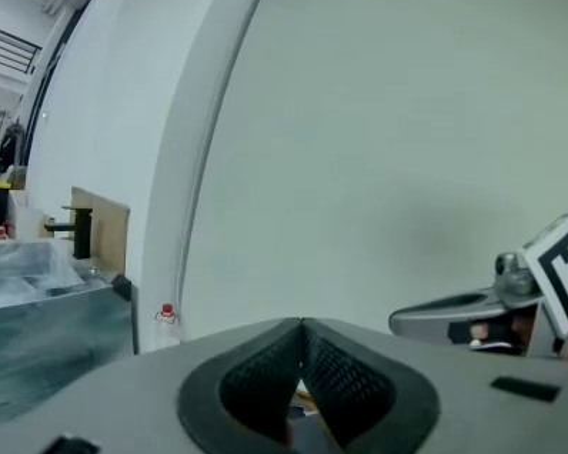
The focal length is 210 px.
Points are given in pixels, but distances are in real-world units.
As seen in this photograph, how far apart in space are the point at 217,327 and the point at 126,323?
0.292 metres

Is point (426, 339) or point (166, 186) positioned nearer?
point (426, 339)

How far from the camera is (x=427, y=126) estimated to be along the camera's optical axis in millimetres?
480

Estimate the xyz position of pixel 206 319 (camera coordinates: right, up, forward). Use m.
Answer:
(-0.270, -0.322, 0.704)

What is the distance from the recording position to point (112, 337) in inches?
19.95

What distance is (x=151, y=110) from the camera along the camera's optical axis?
1.870ft

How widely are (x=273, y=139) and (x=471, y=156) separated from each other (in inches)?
22.79

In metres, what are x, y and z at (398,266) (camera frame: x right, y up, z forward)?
(0.302, -0.108, 0.523)

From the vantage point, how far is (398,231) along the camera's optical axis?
1.707 feet

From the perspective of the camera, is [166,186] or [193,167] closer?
[166,186]

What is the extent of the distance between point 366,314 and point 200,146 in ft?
2.427

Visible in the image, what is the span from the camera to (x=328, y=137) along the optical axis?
572mm

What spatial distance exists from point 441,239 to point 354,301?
0.289 metres

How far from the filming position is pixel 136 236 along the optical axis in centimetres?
59.0

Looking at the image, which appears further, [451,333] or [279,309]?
[279,309]

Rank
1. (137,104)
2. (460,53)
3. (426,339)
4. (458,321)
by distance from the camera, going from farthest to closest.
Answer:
(137,104) → (460,53) → (426,339) → (458,321)

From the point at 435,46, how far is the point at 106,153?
1.229 m

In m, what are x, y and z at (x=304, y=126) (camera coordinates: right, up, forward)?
(0.060, 0.300, 0.594)

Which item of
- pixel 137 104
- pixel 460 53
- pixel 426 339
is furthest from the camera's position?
pixel 137 104

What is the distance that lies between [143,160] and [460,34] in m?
1.107

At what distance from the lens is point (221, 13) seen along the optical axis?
55.2 centimetres

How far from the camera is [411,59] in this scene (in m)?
0.477

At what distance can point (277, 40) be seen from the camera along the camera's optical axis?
61.8 cm
